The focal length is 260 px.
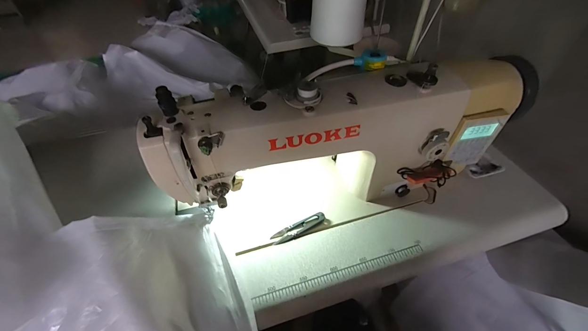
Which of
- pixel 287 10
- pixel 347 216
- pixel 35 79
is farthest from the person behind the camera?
pixel 35 79

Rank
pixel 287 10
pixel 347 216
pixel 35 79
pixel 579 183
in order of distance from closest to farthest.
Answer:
pixel 347 216 < pixel 579 183 < pixel 287 10 < pixel 35 79

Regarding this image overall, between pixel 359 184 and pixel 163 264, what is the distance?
0.345 metres

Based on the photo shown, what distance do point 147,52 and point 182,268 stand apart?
1.080 m

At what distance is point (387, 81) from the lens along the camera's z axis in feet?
1.252

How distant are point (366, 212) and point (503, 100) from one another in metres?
0.280

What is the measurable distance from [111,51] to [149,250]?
99.0 centimetres

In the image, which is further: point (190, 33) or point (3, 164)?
point (190, 33)

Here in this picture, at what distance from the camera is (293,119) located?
0.332 m

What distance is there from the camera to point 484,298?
1.791 feet

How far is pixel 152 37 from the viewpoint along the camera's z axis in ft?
3.842

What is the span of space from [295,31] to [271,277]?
101.5cm

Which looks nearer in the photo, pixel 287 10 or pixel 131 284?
pixel 131 284

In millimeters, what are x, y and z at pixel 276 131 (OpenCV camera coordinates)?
(-22, -43, 331)

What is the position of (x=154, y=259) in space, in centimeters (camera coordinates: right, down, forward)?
(-20.8, 13.9, 39.1)

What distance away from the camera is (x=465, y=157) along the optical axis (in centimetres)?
46.5

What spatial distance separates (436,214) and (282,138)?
0.329 metres

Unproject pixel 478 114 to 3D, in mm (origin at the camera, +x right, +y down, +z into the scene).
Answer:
(286, -79, 407)

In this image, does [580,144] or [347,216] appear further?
[580,144]

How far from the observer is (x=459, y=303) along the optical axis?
0.565m

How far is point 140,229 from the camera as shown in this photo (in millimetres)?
402

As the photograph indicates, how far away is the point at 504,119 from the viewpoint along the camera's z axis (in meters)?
0.408

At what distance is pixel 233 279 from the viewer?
15.70 inches
